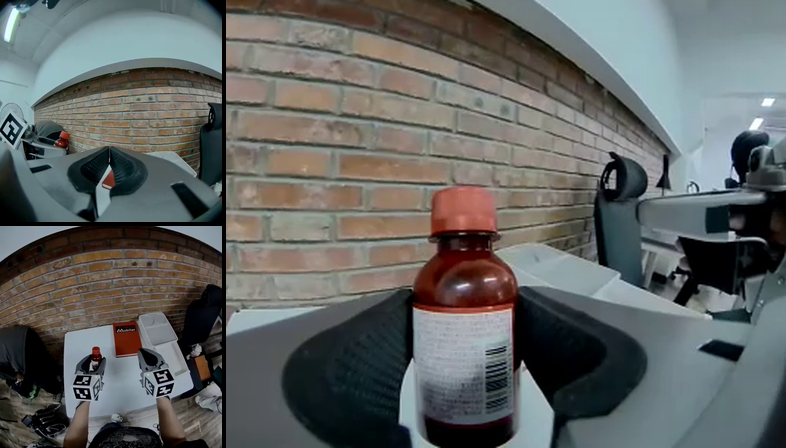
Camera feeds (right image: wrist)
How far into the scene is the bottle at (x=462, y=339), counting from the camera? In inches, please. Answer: I'd estimate 3 in.
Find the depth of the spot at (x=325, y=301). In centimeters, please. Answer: 34 cm or so.
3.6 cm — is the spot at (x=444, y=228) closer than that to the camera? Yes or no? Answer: No.
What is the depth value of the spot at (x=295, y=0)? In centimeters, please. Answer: The spot at (x=295, y=0) sits about 15 cm away.
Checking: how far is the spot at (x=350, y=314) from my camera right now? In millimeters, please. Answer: Around 59 mm.
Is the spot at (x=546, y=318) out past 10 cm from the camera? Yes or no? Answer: No.
